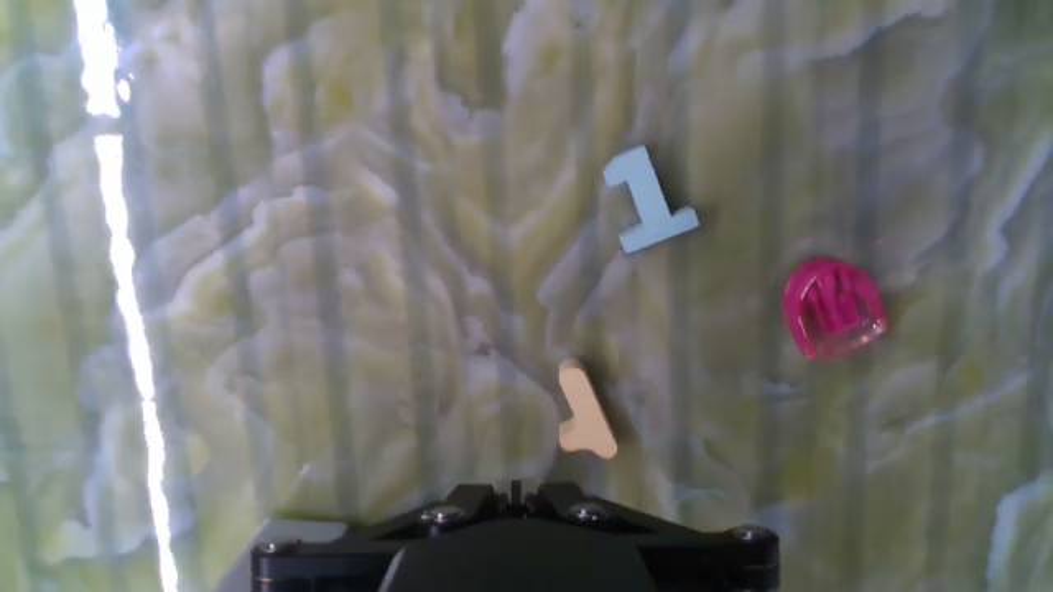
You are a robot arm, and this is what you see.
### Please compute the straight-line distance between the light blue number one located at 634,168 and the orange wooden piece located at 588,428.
11.5 cm

